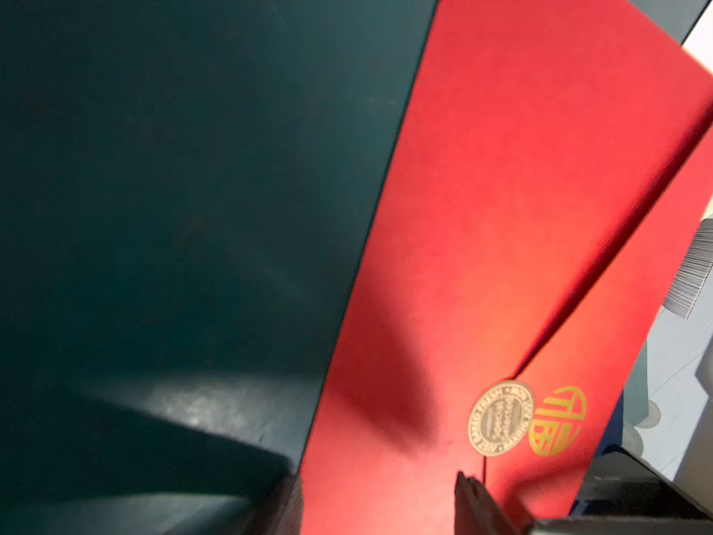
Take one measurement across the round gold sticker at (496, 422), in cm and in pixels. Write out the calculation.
Physical span: about 2.4 cm
Edges: (474, 448), (528, 387)
Apparent span = sqrt((528 - 474)^2 + (448 - 387)^2) = 81 px
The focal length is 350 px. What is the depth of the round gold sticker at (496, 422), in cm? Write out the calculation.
Distance = focal length * physical span / apparent span = 350 * 2.4 / 81 = 10.4 cm
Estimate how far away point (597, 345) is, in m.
0.115
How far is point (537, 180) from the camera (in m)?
0.089
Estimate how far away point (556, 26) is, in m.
0.079
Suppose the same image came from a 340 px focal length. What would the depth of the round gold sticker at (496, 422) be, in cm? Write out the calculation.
Distance = focal length * physical span / apparent span = 340 * 2.4 / 81 = 10.1 cm
